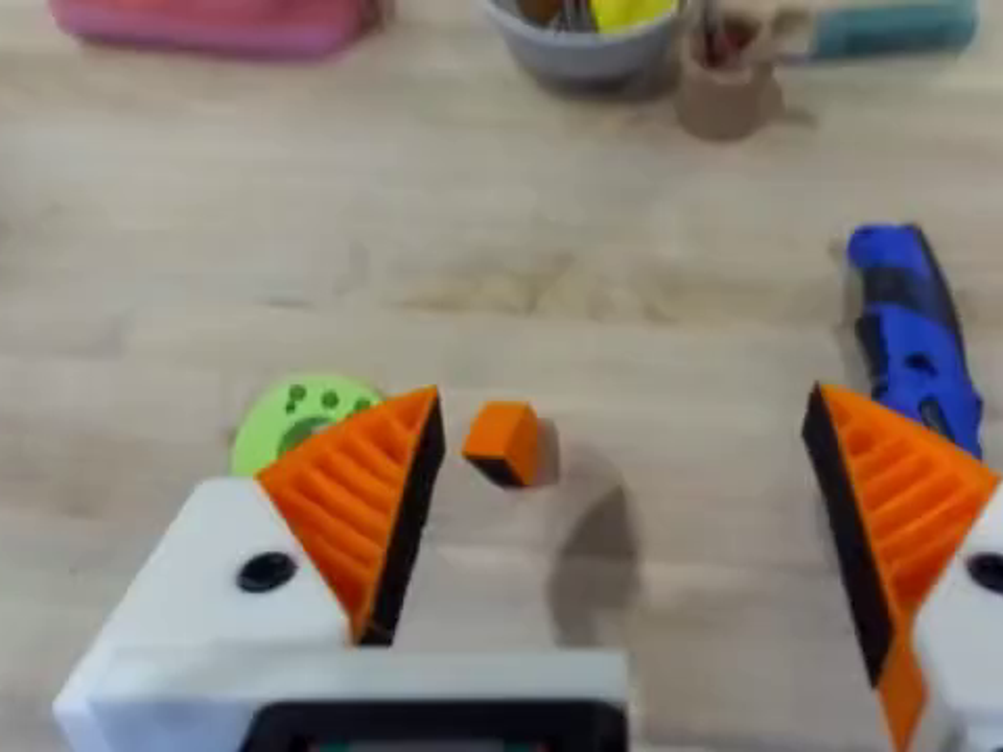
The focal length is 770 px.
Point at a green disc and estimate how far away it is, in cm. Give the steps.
Location: (308, 400)
Opposite edges: (233, 448), (351, 378)
Size in the image = √((351 − 233)² + (448 − 378)²) = 137 px
Real size ≈ 7.2 cm
Distance from the camera = focal length × real size ÷ size in the image = 770 × 7.2 ÷ 137 = 40.5 cm
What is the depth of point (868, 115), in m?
0.495
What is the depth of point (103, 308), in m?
0.466
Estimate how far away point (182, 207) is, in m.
0.489
